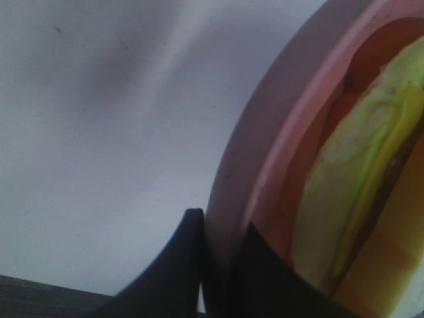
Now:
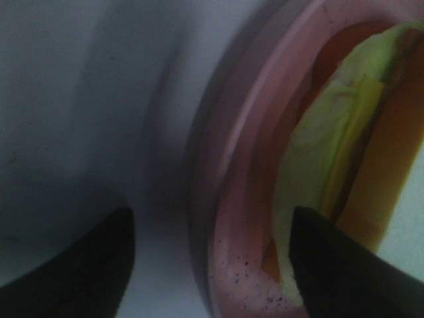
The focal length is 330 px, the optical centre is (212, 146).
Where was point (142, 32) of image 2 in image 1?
out of view
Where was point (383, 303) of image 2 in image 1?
on the gripper
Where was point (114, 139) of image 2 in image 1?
[119, 11]
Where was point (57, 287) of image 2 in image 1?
on the gripper
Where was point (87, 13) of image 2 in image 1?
out of view
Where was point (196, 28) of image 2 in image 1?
out of view
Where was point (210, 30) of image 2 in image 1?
out of view
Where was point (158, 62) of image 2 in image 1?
out of view
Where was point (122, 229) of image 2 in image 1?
on the gripper
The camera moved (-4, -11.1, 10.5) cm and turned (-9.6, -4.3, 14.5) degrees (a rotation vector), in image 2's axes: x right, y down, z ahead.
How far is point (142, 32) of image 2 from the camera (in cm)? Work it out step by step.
Match in image 1: out of view, so can't triangulate
Depth ≈ 10.9 cm
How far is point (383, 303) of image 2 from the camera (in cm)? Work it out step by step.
Match in image 1: it moves with the camera, so can't triangulate
Depth ≈ 6.4 cm
